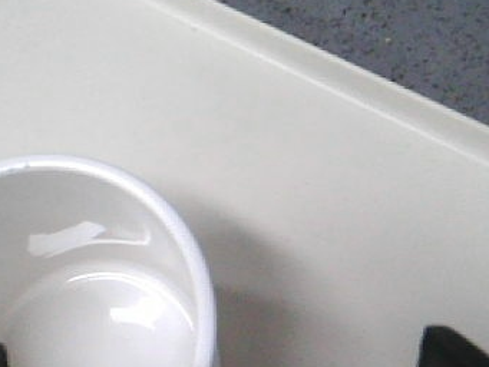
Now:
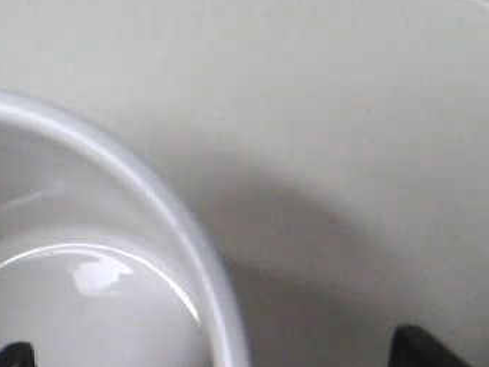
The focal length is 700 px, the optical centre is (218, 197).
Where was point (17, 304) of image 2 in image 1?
[64, 320]
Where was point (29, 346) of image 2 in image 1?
on the gripper
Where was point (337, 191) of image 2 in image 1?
[286, 239]
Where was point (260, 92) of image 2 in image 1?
[233, 173]
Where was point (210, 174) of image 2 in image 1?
[198, 228]
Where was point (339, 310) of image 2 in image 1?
[288, 319]
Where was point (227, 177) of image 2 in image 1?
[210, 230]
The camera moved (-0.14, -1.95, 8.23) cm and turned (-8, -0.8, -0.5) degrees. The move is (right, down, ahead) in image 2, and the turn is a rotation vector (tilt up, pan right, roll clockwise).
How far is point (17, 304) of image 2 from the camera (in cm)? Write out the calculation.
Same point in image 1: (64, 320)
Lens distortion: small
Without the rotation = (64, 320) rotated by (8, 0.8, 0.5) degrees = (76, 220)
Disparity in y = 220 - 304 = -84 px
Pixels from centre = 220 - 197 = 23 px
Depth = (focal length * move down - pixels from centre * move ahead) / disparity = (700 * (-1.95) - 23 * 8.23) / (-84) = (-1365 - 189.29) / (-84) = -1554.29 / (-84) = 18.5 cm
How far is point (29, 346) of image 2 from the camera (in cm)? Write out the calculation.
Same point in image 1: it moves with the camera, so can't triangulate
Estimated depth: about 11.2 cm
